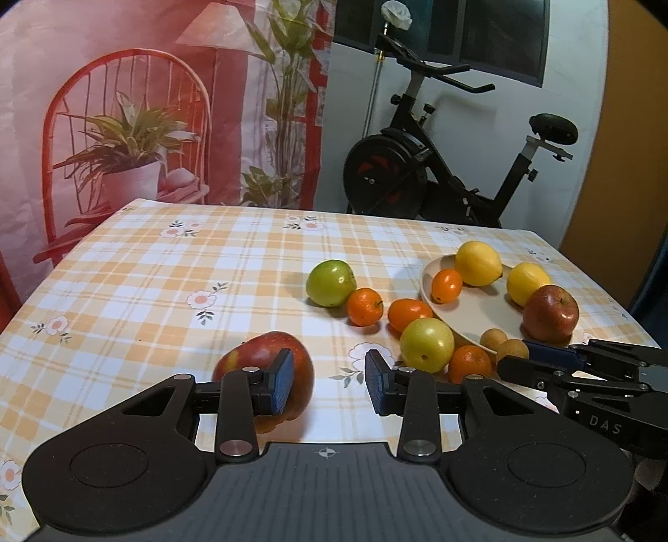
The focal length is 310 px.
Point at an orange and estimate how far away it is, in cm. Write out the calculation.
Location: (365, 302)
Endpoints: (362, 287), (367, 325)
Apparent span = sqrt((367 - 362)^2 + (325 - 287)^2) = 38 px
Actual span ≈ 3.5 cm
Distance from the camera = focal length * actual span / apparent span = 310 * 3.5 / 38 = 28.6 cm
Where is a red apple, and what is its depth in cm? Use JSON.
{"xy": [550, 315], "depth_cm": 25.0}
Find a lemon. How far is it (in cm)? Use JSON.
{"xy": [479, 266], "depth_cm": 33.5}
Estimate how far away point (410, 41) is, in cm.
135.4
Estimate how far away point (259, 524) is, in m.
0.039
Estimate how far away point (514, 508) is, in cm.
3.7
